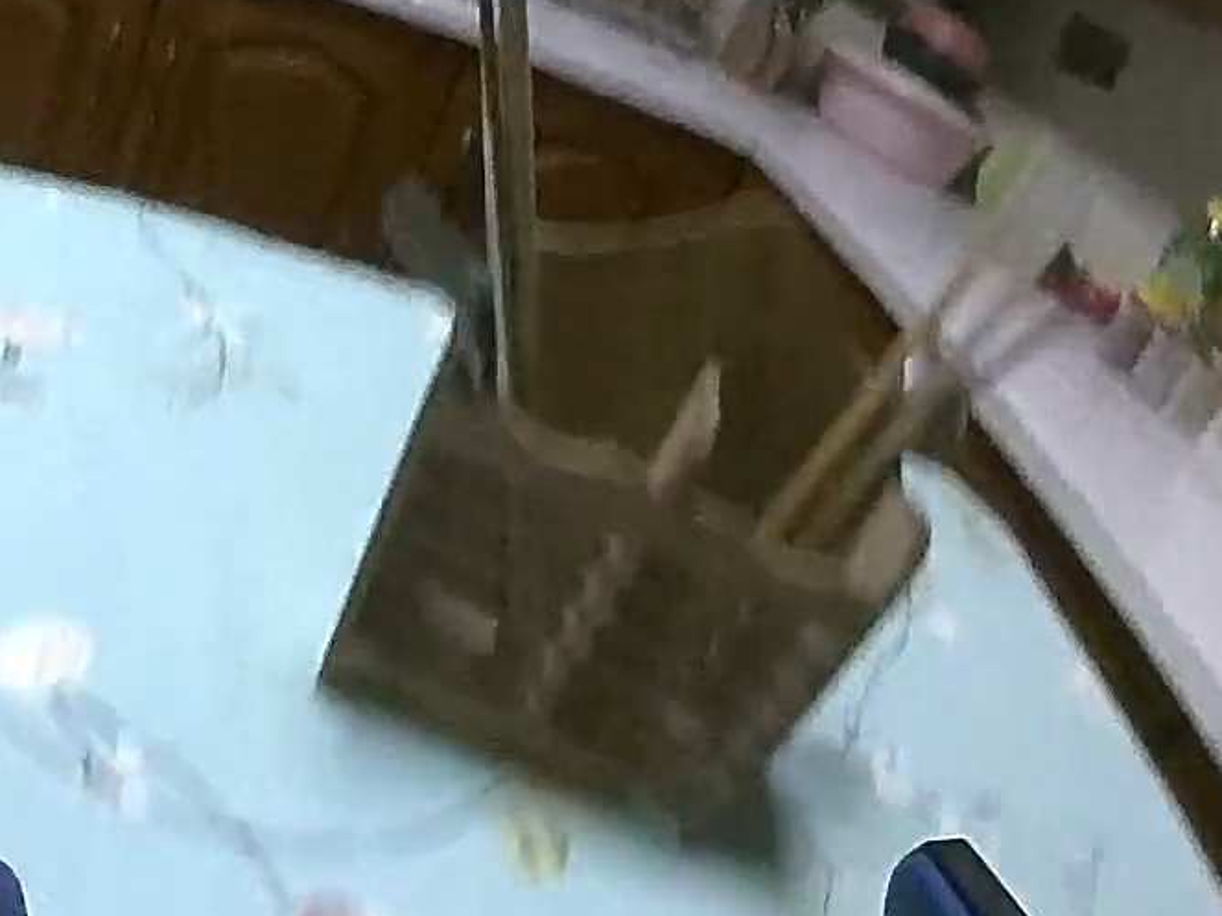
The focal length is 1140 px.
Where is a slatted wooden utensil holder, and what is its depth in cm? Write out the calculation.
Location: (555, 605)
Edges: (549, 774), (785, 210)
Size in pixels = √((785 - 549)² + (774 - 210)²) = 611 px
True size ≈ 19.2 cm
Depth = focal length × true size / size in pixels = 1140 × 19.2 / 611 = 35.8 cm
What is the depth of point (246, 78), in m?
1.192
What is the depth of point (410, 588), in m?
0.338
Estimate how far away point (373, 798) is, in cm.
33.4
